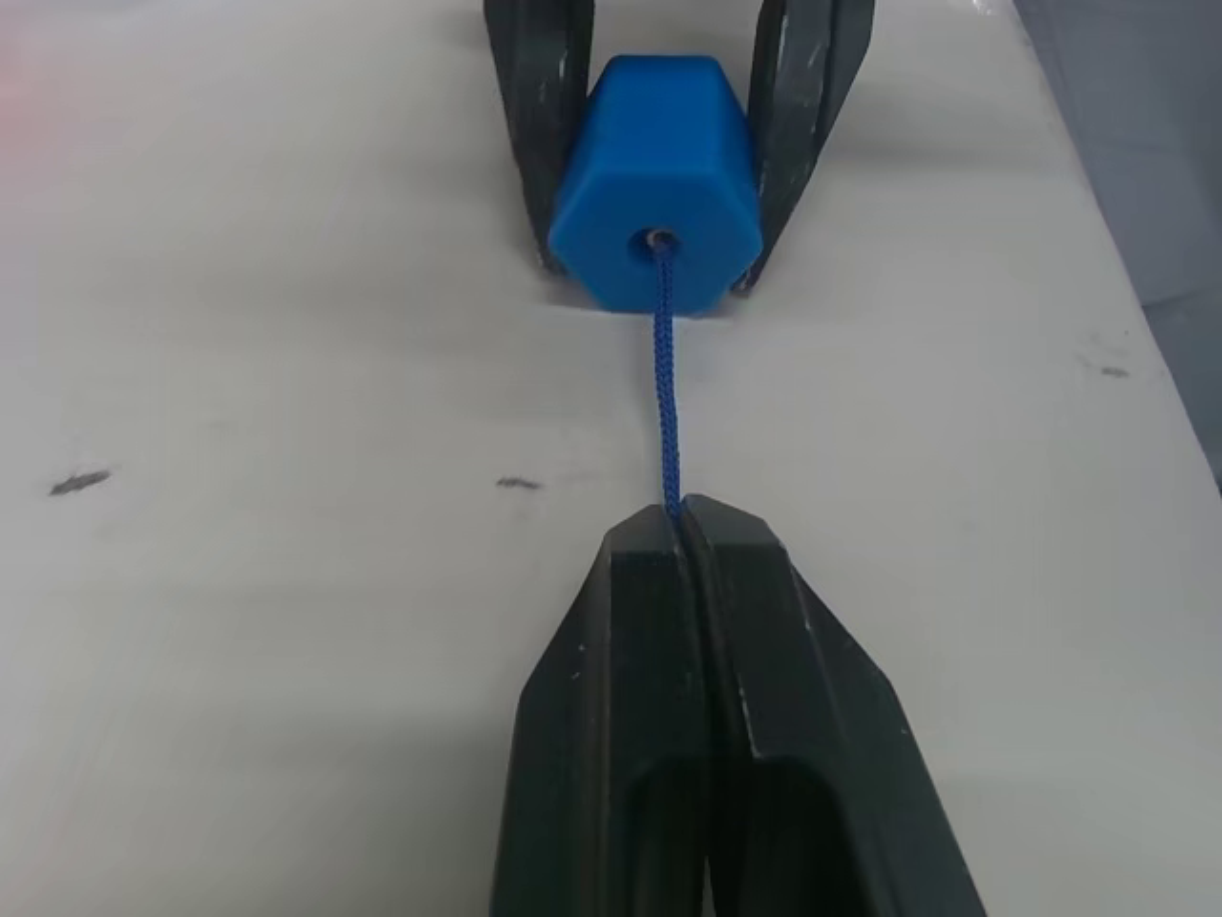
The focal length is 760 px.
gripper aperture needed for the blue block? About 0.029 metres.
i need the depth for the blue block About 0.107 metres.
